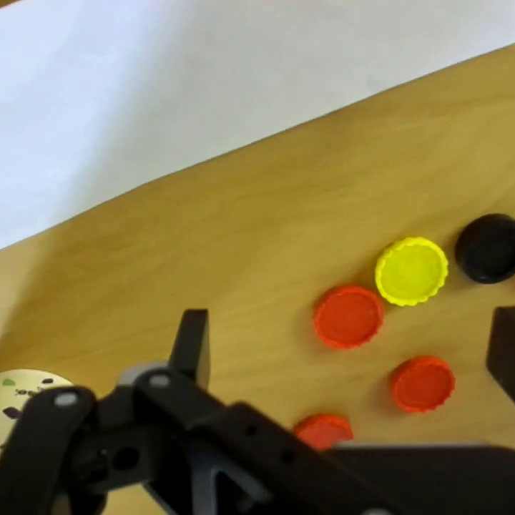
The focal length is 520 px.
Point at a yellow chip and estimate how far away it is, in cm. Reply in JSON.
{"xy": [411, 269], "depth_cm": 23.1}
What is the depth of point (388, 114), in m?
0.203
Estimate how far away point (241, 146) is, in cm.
20.2
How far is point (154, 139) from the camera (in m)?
0.197
